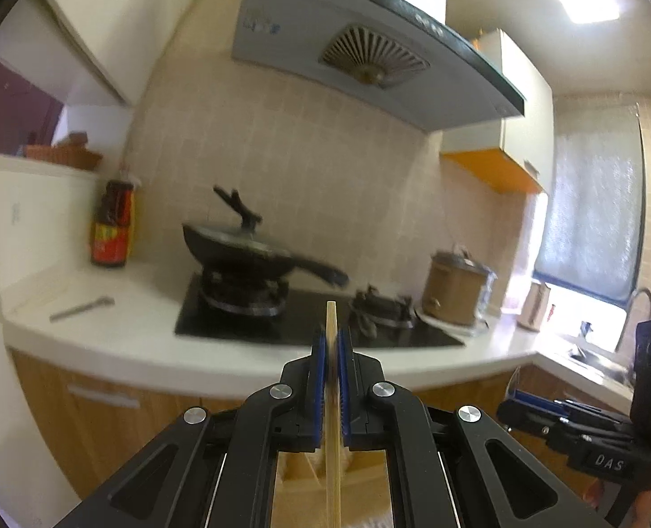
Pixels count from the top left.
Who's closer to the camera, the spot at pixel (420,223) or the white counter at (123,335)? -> The white counter at (123,335), by the look of it.
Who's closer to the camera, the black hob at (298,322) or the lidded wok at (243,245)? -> The lidded wok, by the look of it.
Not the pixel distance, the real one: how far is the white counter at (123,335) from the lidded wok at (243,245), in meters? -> Straight line: 0.283 m.
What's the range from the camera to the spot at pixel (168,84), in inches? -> Close to 26.9 in.
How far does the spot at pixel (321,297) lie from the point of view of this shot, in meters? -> The camera is 0.868 m from the spot at pixel (321,297).
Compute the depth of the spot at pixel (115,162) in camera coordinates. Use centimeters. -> 65.3 cm.
